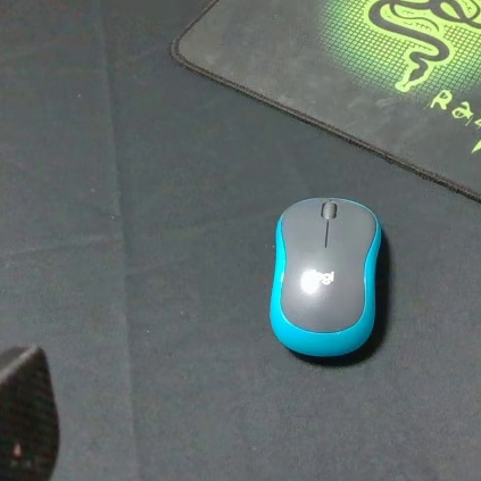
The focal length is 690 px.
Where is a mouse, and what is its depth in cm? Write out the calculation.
Pixel: (326, 237)
Edges: (319, 356), (331, 198)
Size in pixels = √((331 - 319)² + (356 - 198)²) = 158 px
Real size ≈ 8.6 cm
Depth = focal length · real size / size in pixels = 690 · 8.6 / 158 = 37.6 cm
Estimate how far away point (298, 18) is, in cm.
48.9
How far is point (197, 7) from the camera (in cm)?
49.8
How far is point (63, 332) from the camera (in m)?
0.360
